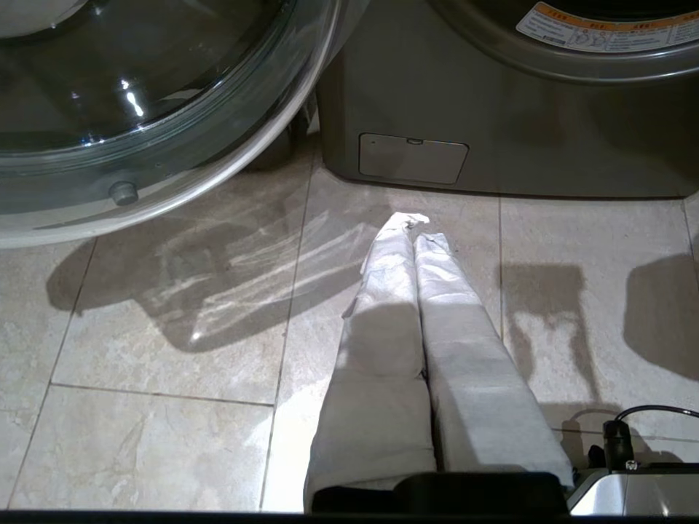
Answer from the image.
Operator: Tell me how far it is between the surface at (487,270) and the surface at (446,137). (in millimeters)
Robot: approx. 233 millimeters
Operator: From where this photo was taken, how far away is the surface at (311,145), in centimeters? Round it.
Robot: approx. 87 centimeters
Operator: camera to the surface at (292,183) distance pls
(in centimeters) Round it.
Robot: approx. 84 centimeters
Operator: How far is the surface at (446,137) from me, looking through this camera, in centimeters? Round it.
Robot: approx. 68 centimeters
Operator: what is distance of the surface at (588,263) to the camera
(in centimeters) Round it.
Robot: approx. 78 centimeters
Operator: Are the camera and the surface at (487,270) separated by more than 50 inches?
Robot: no
